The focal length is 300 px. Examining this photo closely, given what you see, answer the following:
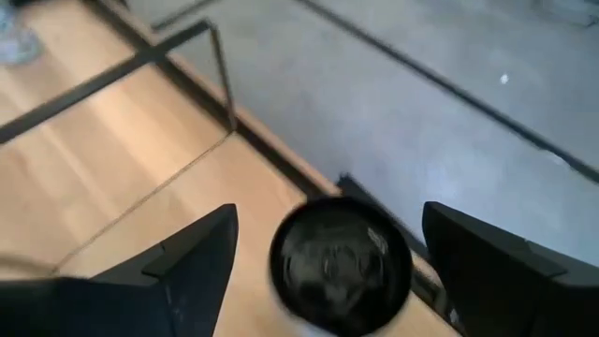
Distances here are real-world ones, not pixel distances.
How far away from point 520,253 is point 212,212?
0.084m

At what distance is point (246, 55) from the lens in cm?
160.0

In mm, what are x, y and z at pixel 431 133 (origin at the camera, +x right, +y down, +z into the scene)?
(617, -170, 1413)

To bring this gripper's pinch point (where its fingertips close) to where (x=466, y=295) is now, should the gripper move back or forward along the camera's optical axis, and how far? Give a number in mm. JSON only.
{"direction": "back", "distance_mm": 27}

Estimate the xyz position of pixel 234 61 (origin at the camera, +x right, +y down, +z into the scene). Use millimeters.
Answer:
(-341, -566, 1578)

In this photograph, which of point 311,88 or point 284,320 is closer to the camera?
point 284,320

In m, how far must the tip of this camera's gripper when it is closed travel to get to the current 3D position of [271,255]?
0.026

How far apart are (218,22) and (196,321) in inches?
75.13

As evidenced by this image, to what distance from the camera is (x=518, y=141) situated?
1.420 m

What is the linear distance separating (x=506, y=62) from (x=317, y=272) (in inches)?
79.92

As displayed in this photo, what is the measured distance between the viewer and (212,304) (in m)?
0.083

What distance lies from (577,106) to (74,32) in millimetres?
2079

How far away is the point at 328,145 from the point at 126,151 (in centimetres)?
105.6

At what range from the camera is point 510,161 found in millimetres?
1364

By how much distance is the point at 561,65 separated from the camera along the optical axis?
1677 millimetres

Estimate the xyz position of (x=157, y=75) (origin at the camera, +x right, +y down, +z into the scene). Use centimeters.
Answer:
(-19.5, -13.0, 41.4)

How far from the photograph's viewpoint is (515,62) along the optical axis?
1.669 m

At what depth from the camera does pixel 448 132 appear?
4.665 ft

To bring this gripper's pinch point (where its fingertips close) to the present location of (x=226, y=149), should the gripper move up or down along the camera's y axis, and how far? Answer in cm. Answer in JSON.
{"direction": "up", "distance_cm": 4.0}

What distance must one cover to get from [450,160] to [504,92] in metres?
0.572

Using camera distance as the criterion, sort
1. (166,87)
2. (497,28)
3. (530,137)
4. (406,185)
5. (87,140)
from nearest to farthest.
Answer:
(87,140) < (166,87) < (406,185) < (530,137) < (497,28)

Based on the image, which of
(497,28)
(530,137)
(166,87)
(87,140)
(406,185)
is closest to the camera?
(87,140)

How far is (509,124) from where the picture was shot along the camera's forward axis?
1.466 m

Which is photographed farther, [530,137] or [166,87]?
[530,137]

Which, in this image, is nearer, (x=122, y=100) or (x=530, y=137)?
(x=122, y=100)

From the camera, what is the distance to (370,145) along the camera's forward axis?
1.366m

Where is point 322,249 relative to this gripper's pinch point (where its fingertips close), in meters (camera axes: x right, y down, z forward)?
(-0.002, 0.012, 0.008)
